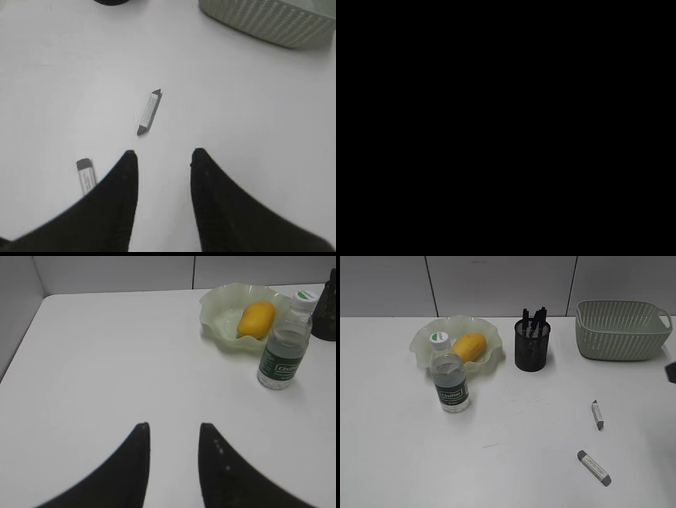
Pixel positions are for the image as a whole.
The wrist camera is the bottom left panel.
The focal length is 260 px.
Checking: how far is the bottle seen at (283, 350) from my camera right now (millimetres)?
400 mm.
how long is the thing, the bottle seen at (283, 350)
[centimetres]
17 cm.
